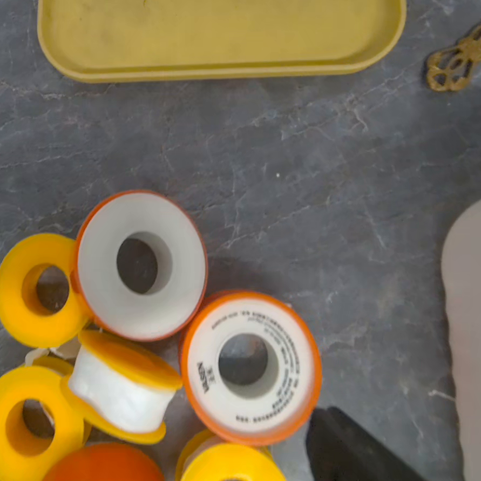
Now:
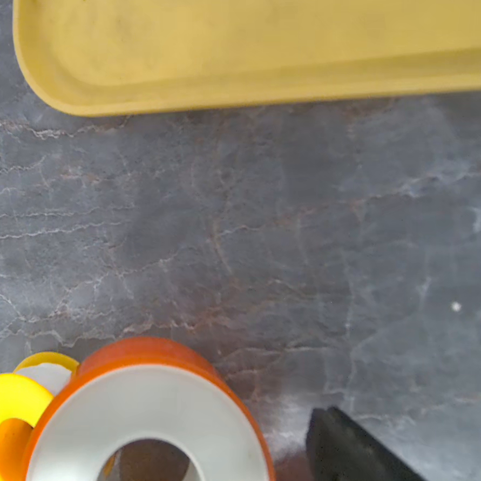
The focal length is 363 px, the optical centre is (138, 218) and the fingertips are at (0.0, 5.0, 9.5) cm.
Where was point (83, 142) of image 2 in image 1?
[78, 101]
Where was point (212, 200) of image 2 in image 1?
[161, 132]
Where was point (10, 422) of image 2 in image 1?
[41, 267]
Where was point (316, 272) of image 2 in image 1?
[217, 166]
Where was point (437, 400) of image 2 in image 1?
[274, 220]
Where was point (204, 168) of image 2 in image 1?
[156, 115]
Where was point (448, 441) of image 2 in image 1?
[281, 239]
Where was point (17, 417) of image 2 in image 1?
[43, 263]
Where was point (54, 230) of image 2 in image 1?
[57, 157]
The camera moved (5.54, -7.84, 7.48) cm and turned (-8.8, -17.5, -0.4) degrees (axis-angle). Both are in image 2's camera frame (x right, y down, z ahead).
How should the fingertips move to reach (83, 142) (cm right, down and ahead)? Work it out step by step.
Match in image 1: (78, 101)
Lens distortion: small
With the camera's turn undone = (78, 101) rotated by (8.8, 17.5, 0.4) degrees = (191, 36)
Shift in x = 191 - 83 = 108 px
Pixels from centre = 191 - 138 = 53 px
Depth = (focal length * move right - pixels from centre * move ahead) / shift = (363 * 5.54 - 53 * 7.48) / 108 = (2011.02 - 396.44) / 108 = 1614.58 / 108 = 14.9 cm
Right of the camera ~ -2.3 cm
Down from the camera ~ -2.9 cm
Offset = (right, down, depth) - fingertips = (-2.3, -2.9, 14.9) - (0.0, 5.0, 9.5) = (-2.3, -7.9, 5.4) cm
Would closing now pinch that exact spot? no
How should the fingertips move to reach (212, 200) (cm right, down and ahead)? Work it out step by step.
Match in image 1: (161, 132)
Lens distortion: small
With the camera's turn undone = (161, 132) rotated by (8.8, 17.5, 0.4) degrees = (284, 62)
Shift in y = 62 - 200 = -138 px
Pixels from centre = 62 - 218 = -156 px
Depth = (focal length * move down - pixels from centre * move ahead) / shift = (363 * (-7.84) - (-156) * 7.48) / (-138) = (-2845.92 - (-1166.88)) / (-138) = -1679.04 / (-138) = 12.2 cm
Right of the camera = (x - centre x) * depth / focal length = (212 - 138) * 12.2 / 363 = 2.5 cm
Down from the camera = (y - centre y) * depth / focal length = (200 - 218) * 12.2 / 363 = -0.6 cm
Offset = (right, down, depth) - fingertips = (2.5, -0.6, 12.2) - (0.0, 5.0, 9.5) = (2.5, -5.6, 2.7) cm
Would closing now pinch that exact spot? no
